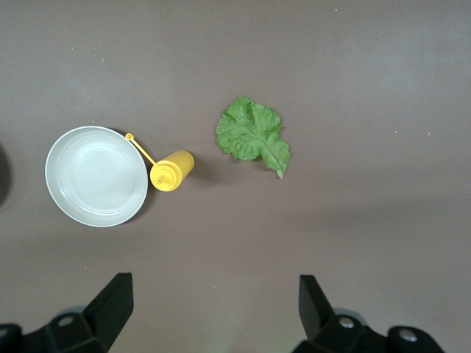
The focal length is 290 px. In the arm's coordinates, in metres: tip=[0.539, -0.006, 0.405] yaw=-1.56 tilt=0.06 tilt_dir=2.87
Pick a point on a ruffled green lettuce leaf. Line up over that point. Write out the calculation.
Ruffled green lettuce leaf: pixel (254, 136)
Going straight down, the gripper lands at: (232, 173)
Error right in the picture ≈ 0.042 m
Error up in the picture ≈ 0.071 m
Picture right, in the arm's axes = (cos(yaw), sin(yaw)) = (cos(-1.56), sin(-1.56)) = (0.011, -1.000)
Picture up, in the arm's axes = (-sin(yaw), cos(yaw)) = (1.000, 0.011)
Move = error right × picture right + error up × picture up = 0.042 × (0.011, -1.000) + 0.071 × (1.000, 0.011) = (0.071, -0.041) m
Goal = tip + move = (0.539, -0.006) + (0.071, -0.041) = (0.610, -0.047) m
Distance to move = √(0.071² + (-0.041)²) = 0.082 m
Already lined up (within 0.02 m)? 0.082 ≥ 0.02, so no
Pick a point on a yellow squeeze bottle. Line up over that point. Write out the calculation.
Yellow squeeze bottle: pixel (171, 170)
Going straight down, the gripper lands at: (232, 173)
Error right in the picture ≈ -0.085 m
Error up in the picture ≈ 0.028 m
Picture right, in the arm's axes = (cos(yaw), sin(yaw)) = (cos(-1.56), sin(-1.56)) = (0.011, -1.000)
Picture up, in the arm's axes = (-sin(yaw), cos(yaw)) = (1.000, 0.011)
Move = error right × picture right + error up × picture up = -0.085 × (0.011, -1.000) + 0.028 × (1.000, 0.011) = (0.027, 0.085) m
Goal = tip + move = (0.539, -0.006) + (0.027, 0.085) = (0.566, 0.079) m
Distance to move = √(0.027² + 0.085²) = 0.089 m
Already lined up (within 0.02 m)? 0.089 ≥ 0.02, so no
